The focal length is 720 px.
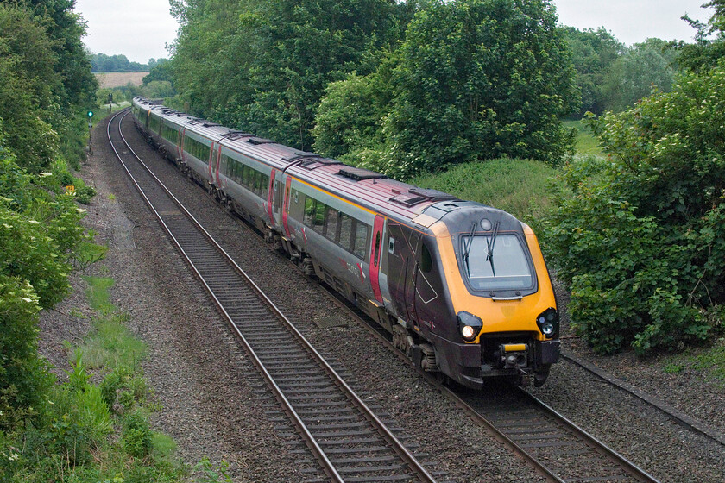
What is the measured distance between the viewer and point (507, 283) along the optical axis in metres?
10.6

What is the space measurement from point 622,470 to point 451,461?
2000 millimetres

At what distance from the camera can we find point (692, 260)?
495 inches

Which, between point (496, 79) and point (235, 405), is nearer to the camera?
point (235, 405)

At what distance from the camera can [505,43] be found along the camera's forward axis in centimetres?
2344

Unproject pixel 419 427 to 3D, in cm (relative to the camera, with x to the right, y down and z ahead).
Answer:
(78, 257, 993)

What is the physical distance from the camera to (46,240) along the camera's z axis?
416 inches

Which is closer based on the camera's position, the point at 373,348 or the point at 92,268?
the point at 373,348

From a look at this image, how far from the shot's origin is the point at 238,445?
942 cm

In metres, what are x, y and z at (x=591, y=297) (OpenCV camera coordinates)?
(3.94, 0.96, 12.35)

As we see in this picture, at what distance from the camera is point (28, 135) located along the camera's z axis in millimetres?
19672

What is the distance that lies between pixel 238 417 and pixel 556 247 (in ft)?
23.1

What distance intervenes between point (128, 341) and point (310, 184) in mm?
5935

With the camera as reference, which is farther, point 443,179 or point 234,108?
point 234,108

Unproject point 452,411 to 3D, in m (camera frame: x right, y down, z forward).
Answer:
(1.30, 2.45, 10.33)

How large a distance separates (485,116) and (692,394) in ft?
50.0

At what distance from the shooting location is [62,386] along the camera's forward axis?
10.3m

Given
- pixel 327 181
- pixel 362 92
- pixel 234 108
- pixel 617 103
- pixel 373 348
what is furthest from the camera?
pixel 617 103

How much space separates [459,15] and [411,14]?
16.3 m

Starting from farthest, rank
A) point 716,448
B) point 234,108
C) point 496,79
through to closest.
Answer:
point 234,108
point 496,79
point 716,448

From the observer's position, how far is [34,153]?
20.7 meters

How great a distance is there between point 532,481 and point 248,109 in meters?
36.8

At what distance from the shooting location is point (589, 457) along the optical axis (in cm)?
884
